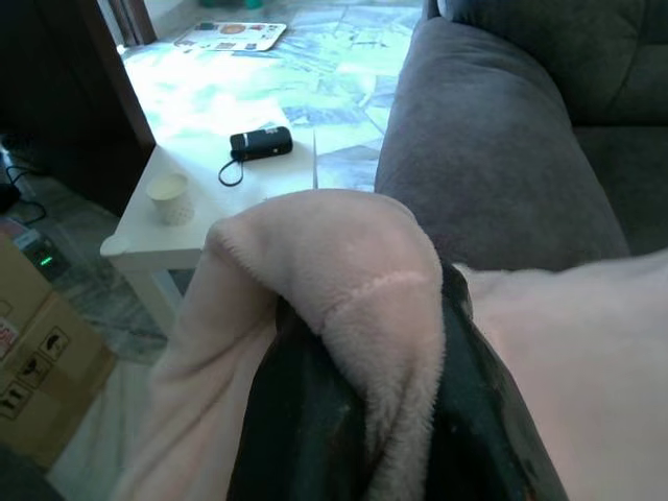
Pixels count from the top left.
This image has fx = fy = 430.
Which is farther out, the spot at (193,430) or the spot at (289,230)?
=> spot at (193,430)
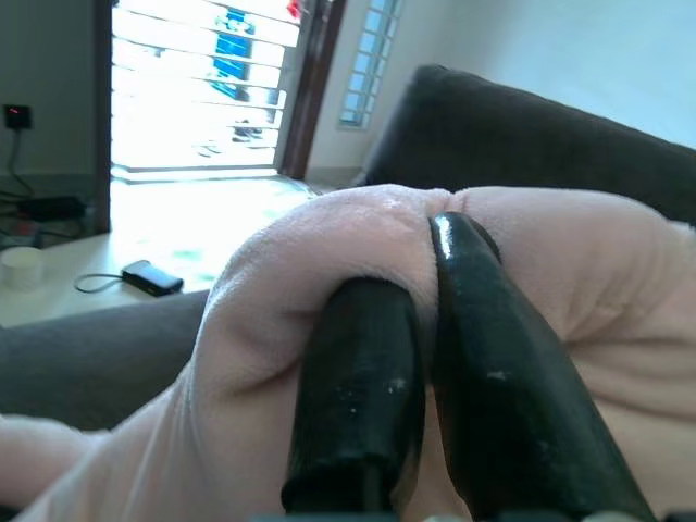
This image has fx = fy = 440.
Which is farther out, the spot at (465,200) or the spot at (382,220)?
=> spot at (465,200)
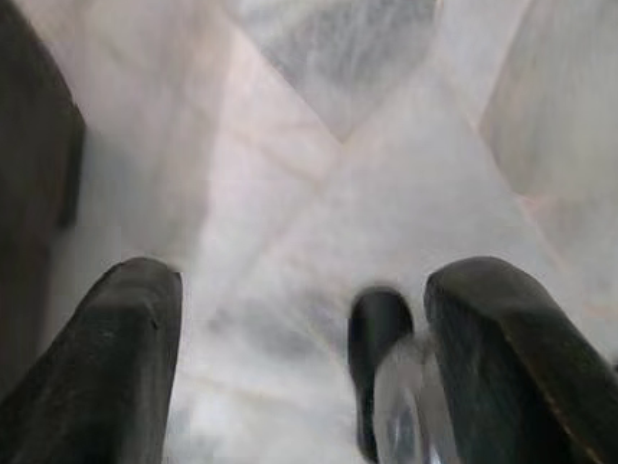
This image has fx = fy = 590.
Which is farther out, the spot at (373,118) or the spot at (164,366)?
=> spot at (373,118)
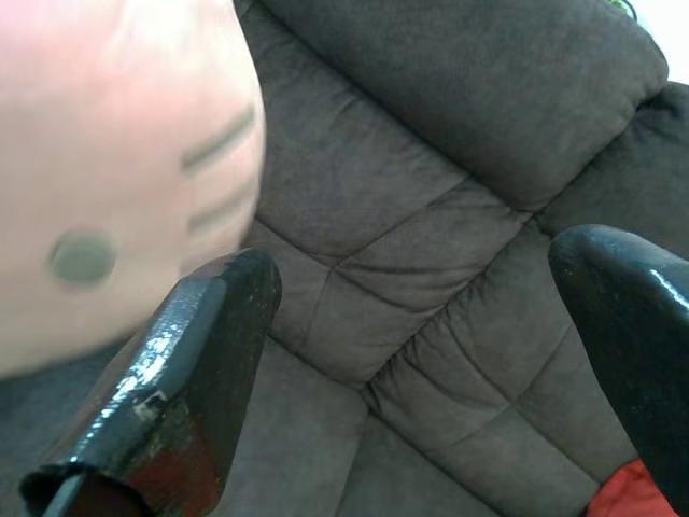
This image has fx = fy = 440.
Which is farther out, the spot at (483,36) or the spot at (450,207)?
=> spot at (450,207)
